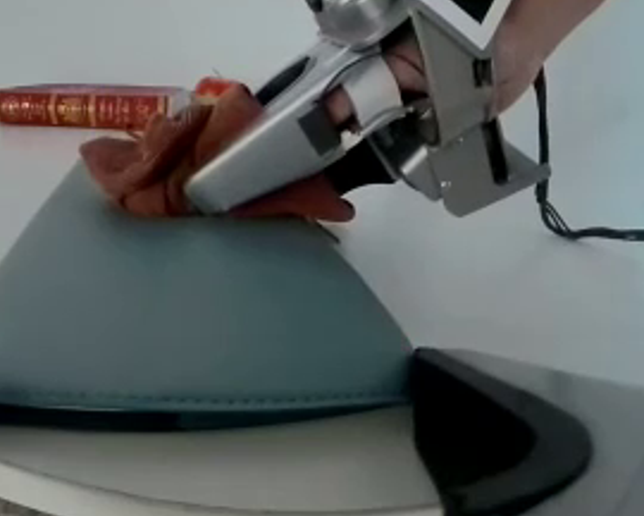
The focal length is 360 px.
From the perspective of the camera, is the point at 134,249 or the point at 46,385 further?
the point at 134,249

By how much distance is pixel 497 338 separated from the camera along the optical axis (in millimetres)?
182

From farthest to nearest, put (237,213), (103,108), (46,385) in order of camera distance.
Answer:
(103,108), (237,213), (46,385)

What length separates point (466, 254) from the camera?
0.26 meters

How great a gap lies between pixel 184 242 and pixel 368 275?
0.340 feet

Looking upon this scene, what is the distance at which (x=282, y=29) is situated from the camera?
567mm

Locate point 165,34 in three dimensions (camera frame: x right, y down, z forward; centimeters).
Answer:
(-24.9, -39.4, 51.3)

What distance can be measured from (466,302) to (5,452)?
20.7 centimetres

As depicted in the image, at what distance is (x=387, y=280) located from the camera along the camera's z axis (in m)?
0.20

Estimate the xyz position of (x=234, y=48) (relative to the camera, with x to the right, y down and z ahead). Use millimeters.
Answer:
(-132, -368, 561)

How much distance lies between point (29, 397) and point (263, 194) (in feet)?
0.42

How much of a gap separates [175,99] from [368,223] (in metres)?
0.36

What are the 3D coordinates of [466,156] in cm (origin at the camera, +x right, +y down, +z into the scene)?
(7.0, -4.5, 17.4)

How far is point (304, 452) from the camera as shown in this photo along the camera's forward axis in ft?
0.34

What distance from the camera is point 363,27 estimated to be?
136 mm

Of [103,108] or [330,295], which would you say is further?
[103,108]

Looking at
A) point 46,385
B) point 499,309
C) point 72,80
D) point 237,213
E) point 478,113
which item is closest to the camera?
point 46,385

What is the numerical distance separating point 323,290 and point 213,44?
1.921 ft

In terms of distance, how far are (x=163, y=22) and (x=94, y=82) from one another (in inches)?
6.87

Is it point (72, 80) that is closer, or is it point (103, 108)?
point (103, 108)

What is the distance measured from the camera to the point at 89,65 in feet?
1.63

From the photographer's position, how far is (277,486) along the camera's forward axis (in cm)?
9.2

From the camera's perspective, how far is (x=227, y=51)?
1.834 ft
